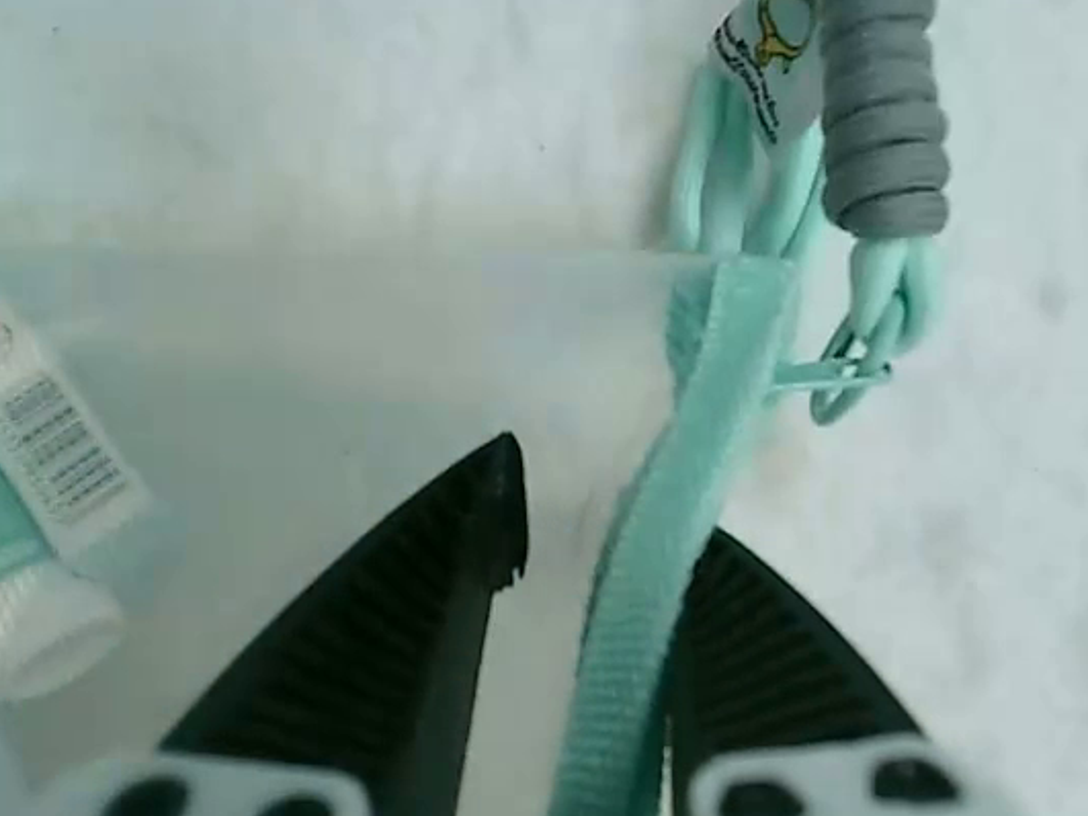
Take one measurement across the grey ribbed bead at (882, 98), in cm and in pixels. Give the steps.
True size: about 1.5 cm
Edges: (824, 100), (936, 97)
Size in pixels = sqrt((936 - 824)^2 + (100 - 97)^2) = 112 px
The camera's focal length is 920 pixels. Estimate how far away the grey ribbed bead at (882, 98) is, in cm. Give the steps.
Distance = focal length * true size / size in pixels = 920 * 1.5 / 112 = 12.3 cm
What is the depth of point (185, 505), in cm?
15.1
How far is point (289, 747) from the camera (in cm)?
7.5
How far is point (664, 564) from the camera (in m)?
0.107
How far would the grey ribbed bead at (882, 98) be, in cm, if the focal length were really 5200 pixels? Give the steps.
Distance = focal length * true size / size in pixels = 5200 * 1.5 / 112 = 69.6 cm
